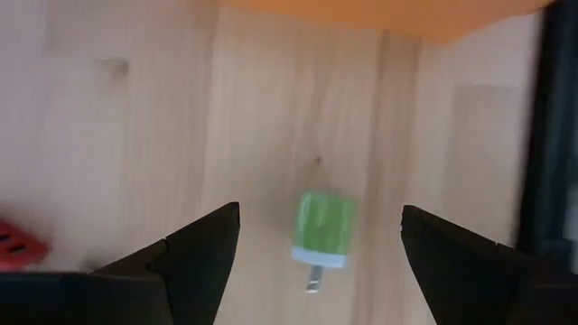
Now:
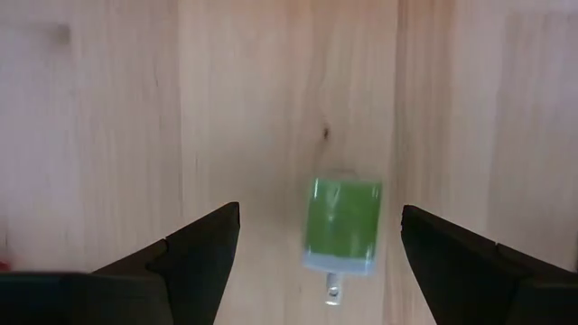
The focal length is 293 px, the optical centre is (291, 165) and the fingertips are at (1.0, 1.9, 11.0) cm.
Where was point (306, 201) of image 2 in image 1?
[300, 210]
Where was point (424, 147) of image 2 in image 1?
[392, 176]
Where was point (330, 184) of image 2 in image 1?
[319, 198]
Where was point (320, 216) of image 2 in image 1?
[311, 221]
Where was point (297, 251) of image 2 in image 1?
[288, 249]
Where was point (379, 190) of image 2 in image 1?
[354, 205]
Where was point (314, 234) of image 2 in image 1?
[306, 234]
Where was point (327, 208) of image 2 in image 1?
[316, 215]
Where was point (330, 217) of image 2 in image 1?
[318, 222]
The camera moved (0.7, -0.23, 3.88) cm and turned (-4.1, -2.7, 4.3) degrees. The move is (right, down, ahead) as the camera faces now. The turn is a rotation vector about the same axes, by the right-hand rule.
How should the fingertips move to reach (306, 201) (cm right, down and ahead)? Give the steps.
In image 1: (300, 210)
Lens distortion: small, but the point shifts too little to triangulate reliably
Depth by eye: about 13.7 cm
Right of the camera = (x - centre x) * depth / focal length = (306 - 291) * 13.7 / 293 = 0.7 cm
Down from the camera = (y - centre y) * depth / focal length = (201 - 165) * 13.7 / 293 = 1.7 cm
Offset = (right, down, depth) - fingertips = (0.7, 1.7, 13.7) - (1.0, 1.9, 11.0) = (-0.3, -0.2, 2.7) cm
Between the fingers? no
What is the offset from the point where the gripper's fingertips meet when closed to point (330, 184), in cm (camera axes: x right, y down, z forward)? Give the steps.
In image 1: (319, 198)
Lens distortion: small
Without the rotation = (319, 198) rotated by (4.1, 2.7, -4.3) degrees = (334, 174)
Parallax in y = 174 - 184 = -10 px
Pixels from centre = 174 - 165 = 9 px
Depth = (focal length * move down - pixels from centre * move ahead) / parallax = (293 * (-0.23) - 9 * 3.88) / (-10) = (-67.39 - 34.92) / (-10) = -102.31 / (-10) = 10.2 cm
Right of the camera = (x - centre x) * depth / focal length = (330 - 291) * 10.2 / 293 = 1.4 cm
Down from the camera = (y - centre y) * depth / focal length = (184 - 165) * 10.2 / 293 = 0.7 cm
Offset = (right, down, depth) - fingertips = (1.4, 0.7, 10.2) - (1.0, 1.9, 11.0) = (0.4, -1.2, -0.8) cm
Between the fingers? maybe
